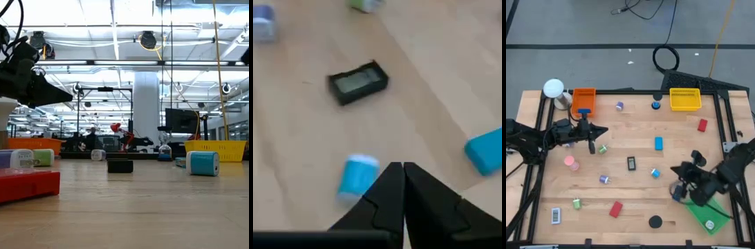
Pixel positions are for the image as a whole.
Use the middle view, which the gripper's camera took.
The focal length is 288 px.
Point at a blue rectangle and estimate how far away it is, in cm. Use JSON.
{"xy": [498, 149], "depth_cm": 27.8}
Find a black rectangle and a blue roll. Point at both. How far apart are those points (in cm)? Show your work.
Black rectangle: at (358, 83), depth ≈ 31.1 cm
Blue roll: at (357, 175), depth ≈ 23.3 cm
Difference across the image ≈ 8.7 cm
Depth difference = 31.1 − 23.3 = 7.8 cm
Distance = √(difference across the image² + depth difference²) = √(8.7² + 7.8²) = 11.7 cm
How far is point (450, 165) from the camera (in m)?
0.281
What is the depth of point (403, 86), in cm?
33.2
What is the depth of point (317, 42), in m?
0.357
